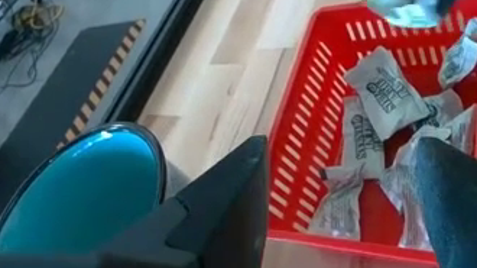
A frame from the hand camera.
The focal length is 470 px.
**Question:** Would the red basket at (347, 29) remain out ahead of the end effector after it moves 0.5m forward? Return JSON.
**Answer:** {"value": false}

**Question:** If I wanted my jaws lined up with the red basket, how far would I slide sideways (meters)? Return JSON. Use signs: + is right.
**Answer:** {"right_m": 0.019}

